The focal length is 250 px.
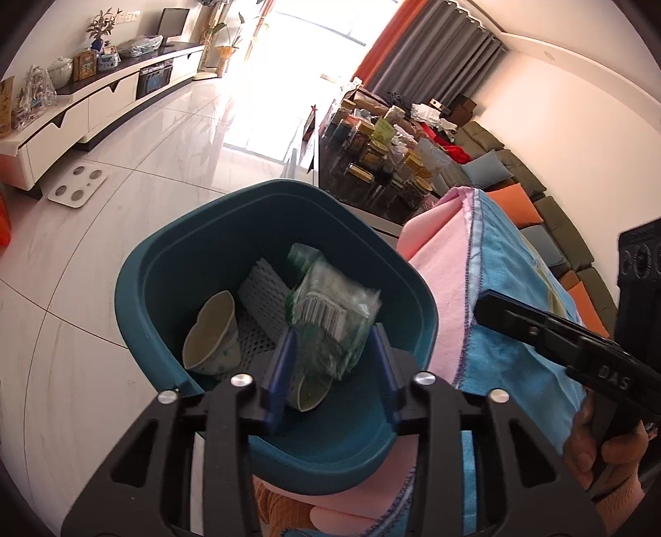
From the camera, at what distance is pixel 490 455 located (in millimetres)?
42

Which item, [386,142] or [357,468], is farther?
[386,142]

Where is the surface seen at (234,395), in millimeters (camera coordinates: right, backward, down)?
(-29, -63, 38)

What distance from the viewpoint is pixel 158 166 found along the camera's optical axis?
3.184ft

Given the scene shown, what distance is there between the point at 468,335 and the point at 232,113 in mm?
2138

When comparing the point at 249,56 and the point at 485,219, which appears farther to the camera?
the point at 249,56

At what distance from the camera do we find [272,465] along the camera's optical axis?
0.081 metres

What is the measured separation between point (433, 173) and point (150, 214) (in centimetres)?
120.0

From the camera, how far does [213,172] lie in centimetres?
114.2

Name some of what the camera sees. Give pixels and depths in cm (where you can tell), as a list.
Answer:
- white foam net (265,302)
- clear plastic wrapper (331,314)
- pink-and-blue cloth (496,269): 19.4 cm
- crushed paper cup (213,335)
- teal bin (265,231)

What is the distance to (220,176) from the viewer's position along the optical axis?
1.146 meters

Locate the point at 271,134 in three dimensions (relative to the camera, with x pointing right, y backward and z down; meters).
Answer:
(-0.462, -1.635, -0.959)

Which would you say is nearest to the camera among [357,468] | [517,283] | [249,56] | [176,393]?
[176,393]

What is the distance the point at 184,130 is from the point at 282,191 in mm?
1592

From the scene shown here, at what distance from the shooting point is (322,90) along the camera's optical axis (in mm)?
2777

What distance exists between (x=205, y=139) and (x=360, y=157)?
1028 millimetres

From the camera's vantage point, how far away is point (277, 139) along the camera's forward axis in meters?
1.636

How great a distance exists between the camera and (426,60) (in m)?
2.346
